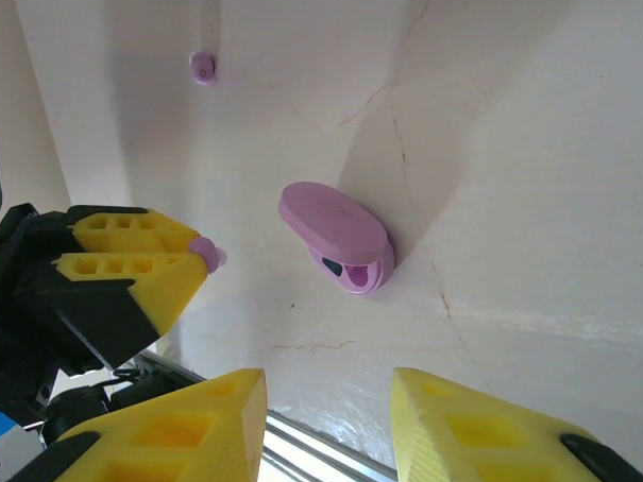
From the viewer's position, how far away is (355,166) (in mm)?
228

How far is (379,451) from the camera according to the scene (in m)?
0.273

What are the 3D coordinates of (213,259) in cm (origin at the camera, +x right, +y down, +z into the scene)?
(-5.7, 1.0, 21.8)

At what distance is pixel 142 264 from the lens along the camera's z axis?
200 mm

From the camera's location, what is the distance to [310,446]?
1.095ft

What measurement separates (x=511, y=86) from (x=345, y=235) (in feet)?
0.294

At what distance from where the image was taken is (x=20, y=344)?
7.06 inches

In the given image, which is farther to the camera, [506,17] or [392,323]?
[392,323]

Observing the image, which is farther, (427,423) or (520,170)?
(520,170)

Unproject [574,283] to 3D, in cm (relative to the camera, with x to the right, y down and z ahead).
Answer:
(9.9, 1.7, 16.2)

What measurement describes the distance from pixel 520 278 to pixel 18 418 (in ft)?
0.763

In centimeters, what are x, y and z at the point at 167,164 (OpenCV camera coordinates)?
(-14.5, -7.3, 39.4)

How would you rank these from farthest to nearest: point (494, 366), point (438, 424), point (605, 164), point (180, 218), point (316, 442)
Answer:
point (180, 218) → point (316, 442) → point (494, 366) → point (605, 164) → point (438, 424)

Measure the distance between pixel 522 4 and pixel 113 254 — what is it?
20.2 cm

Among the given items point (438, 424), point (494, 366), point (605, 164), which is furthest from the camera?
point (494, 366)

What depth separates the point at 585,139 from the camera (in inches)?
5.81

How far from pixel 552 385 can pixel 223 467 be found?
16.6 cm

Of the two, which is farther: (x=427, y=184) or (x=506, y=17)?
(x=427, y=184)

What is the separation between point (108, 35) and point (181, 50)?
0.501 ft

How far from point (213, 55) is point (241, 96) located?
0.042m

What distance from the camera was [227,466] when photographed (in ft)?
0.209

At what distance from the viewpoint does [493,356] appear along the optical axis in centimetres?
19.5

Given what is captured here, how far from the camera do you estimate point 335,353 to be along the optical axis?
0.924 ft
